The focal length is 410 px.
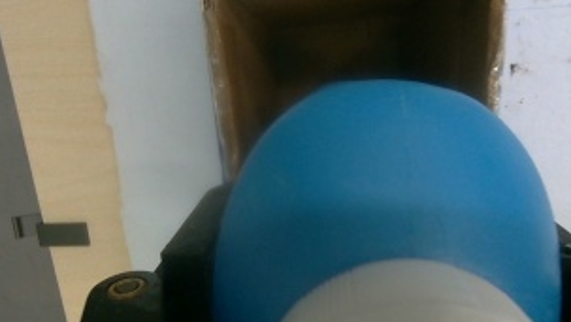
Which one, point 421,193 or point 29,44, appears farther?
point 29,44

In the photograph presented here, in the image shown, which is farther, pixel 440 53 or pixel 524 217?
pixel 440 53

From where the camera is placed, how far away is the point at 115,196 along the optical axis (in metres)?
0.35

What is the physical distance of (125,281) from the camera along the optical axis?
2.90 inches

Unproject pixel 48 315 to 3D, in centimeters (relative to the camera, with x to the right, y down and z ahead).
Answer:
(-63.4, 41.6, 112.1)

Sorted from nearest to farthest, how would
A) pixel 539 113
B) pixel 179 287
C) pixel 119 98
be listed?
pixel 179 287 < pixel 539 113 < pixel 119 98

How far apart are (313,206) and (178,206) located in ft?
0.94

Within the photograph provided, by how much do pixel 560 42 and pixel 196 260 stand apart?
31.2cm

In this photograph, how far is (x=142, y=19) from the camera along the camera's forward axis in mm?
316

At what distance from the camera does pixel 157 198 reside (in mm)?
339

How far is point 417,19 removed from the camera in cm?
23.9

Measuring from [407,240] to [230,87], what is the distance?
10.5 cm

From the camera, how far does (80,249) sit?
1.202ft

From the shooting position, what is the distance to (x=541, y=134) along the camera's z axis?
0.29 meters

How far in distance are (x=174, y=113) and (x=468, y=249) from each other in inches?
11.42

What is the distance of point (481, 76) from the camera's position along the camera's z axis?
141 mm

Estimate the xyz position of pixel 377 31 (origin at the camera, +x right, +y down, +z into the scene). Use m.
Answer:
(0.066, -0.092, 0.292)

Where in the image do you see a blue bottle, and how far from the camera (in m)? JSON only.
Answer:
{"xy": [383, 200], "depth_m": 0.065}
